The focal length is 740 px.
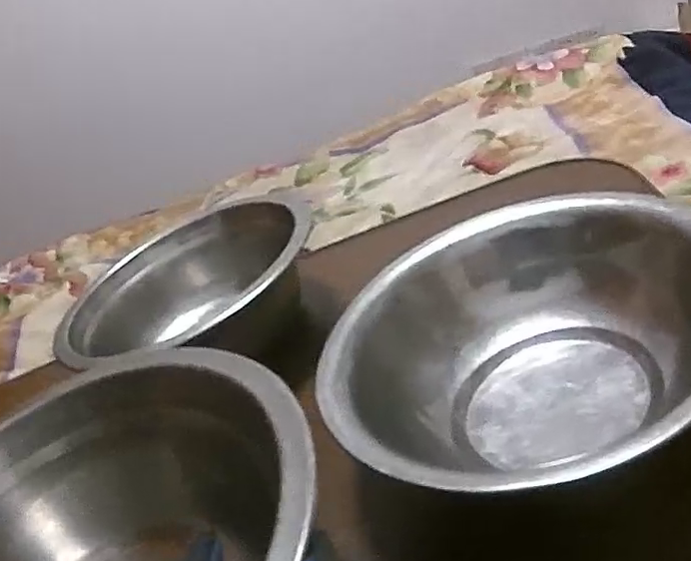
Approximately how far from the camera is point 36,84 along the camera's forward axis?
2.004m

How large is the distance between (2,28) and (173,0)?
516 mm

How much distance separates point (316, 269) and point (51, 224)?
6.799 feet

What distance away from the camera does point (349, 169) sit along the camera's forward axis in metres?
1.272

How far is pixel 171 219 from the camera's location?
142.8cm

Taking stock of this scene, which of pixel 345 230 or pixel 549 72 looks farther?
pixel 549 72

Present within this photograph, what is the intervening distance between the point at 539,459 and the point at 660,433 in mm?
60

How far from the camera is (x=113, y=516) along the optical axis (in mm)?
202

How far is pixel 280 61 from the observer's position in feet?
6.631

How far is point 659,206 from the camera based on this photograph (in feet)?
0.727

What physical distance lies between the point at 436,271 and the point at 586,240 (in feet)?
0.172

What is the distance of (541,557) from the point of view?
0.176 metres

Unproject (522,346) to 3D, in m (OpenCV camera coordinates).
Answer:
(0.060, 0.021, 0.245)

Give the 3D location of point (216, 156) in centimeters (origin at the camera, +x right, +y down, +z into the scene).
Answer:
(-37.2, -37.0, 213.7)

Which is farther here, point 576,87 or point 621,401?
point 576,87

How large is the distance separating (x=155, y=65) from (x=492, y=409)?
1.979 metres

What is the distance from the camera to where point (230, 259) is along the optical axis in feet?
1.178

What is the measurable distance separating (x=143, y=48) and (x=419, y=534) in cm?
201.6

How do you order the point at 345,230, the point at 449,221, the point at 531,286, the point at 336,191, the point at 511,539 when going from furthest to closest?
the point at 336,191, the point at 345,230, the point at 449,221, the point at 531,286, the point at 511,539

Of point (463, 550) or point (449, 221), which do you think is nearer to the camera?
point (463, 550)

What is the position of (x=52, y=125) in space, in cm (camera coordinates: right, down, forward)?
(-86.0, -48.6, 206.6)

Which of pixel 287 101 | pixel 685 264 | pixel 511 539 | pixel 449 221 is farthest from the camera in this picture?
pixel 287 101

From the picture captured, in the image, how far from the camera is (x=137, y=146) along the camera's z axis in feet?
6.926
